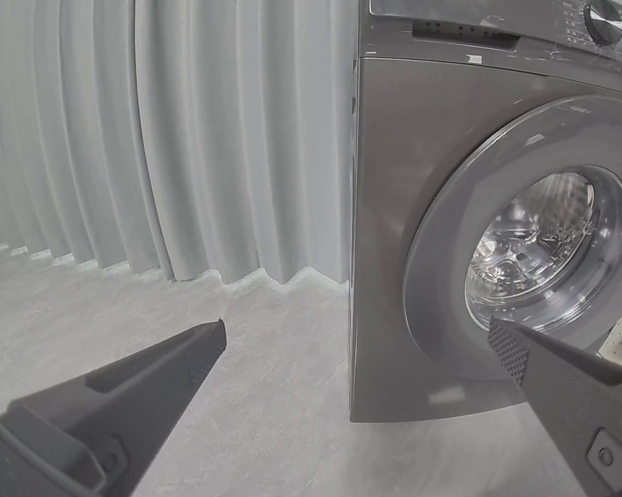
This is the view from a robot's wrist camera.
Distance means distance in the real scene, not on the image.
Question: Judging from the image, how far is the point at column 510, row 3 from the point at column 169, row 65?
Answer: Approximately 90.9 centimetres.

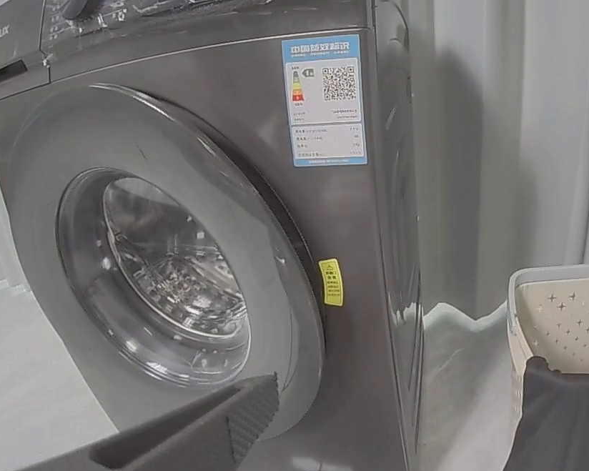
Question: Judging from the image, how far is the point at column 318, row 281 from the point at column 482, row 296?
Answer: Approximately 70.0 centimetres.

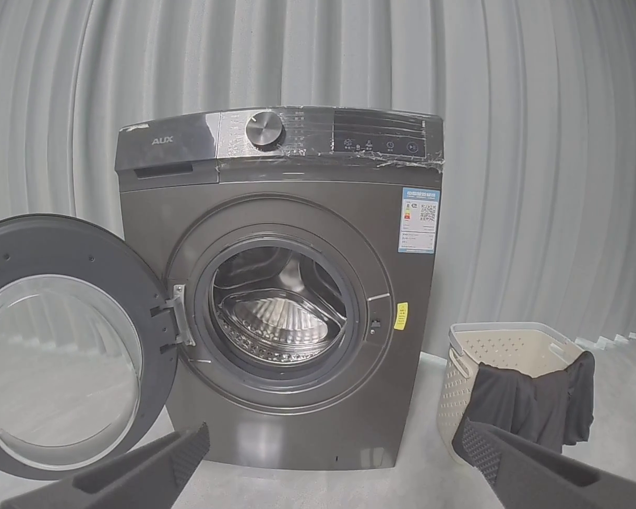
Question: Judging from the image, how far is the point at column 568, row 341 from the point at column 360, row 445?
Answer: Approximately 69.4 centimetres.

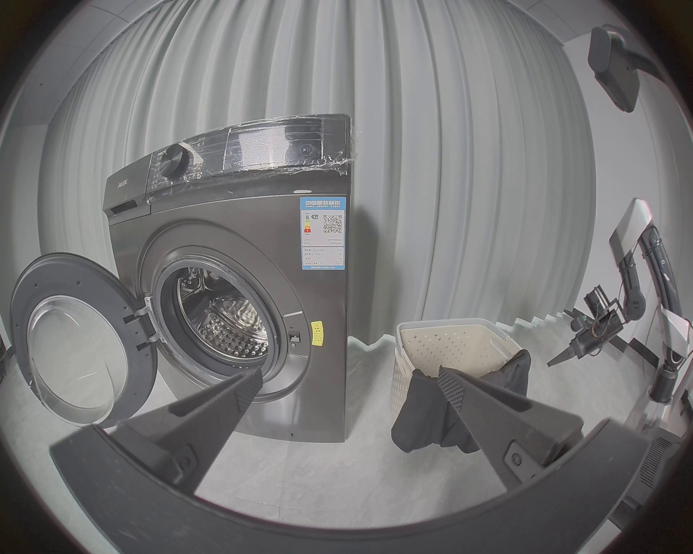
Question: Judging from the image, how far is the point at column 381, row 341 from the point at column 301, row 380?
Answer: Approximately 75.4 centimetres.

